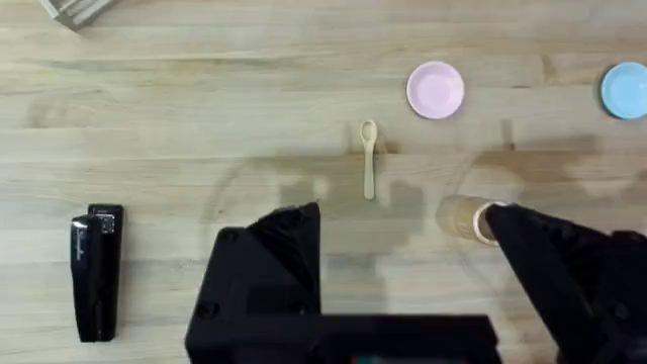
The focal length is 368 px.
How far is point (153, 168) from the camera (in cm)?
49.8
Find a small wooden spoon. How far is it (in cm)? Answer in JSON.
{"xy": [369, 163], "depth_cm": 50.8}
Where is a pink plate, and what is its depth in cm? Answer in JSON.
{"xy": [435, 89], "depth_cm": 51.0}
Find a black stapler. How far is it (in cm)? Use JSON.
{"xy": [96, 272], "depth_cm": 44.4}
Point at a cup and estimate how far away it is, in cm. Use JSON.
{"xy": [464, 216], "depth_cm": 48.5}
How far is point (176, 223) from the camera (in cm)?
49.9
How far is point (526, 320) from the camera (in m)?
0.52
